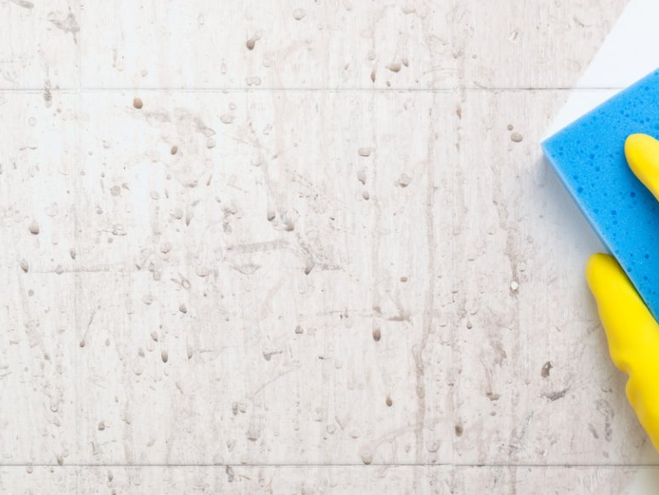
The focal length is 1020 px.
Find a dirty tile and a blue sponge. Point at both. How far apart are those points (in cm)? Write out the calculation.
Dirty tile: pixel (266, 278), depth: about 54.7 cm
Blue sponge: pixel (628, 194), depth: about 52.2 cm
Gap across the image: about 19.4 cm
Depth gap = 54.7 - 52.2 = 2.5 cm
Straight-line distance = sqrt(gap across the image^2 + depth gap^2) = sqrt(19.4^2 + 2.5^2) = 19.6 cm
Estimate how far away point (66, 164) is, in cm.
54.8
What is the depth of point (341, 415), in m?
0.548
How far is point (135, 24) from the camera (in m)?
0.547
